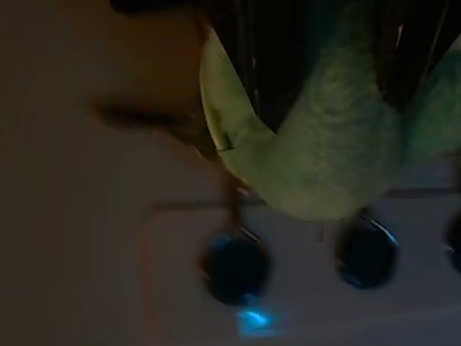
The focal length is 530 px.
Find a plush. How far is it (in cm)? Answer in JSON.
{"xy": [333, 143], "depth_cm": 9.2}
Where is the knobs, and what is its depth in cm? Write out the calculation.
Pixel: (364, 250)
Endpoints: (341, 276), (388, 231)
Size in the image = sqrt((388 - 341)^2 + (276 - 231)^2) = 65 px
True size: about 2.1 cm
Depth = focal length * true size / size in the image = 530 * 2.1 / 65 = 17.1 cm
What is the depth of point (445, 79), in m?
0.096
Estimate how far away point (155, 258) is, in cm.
14.9
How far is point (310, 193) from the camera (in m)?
0.102
